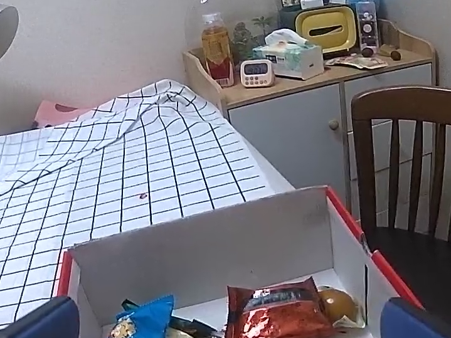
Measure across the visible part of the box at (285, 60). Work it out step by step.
Real span: about 17.5 cm
Edges: (254, 57), (323, 64)
Span in pixels = sqrt((323 - 254)^2 + (64 - 57)^2) = 69 px
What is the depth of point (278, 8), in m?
1.278
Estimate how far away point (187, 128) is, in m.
0.986
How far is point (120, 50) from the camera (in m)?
1.226
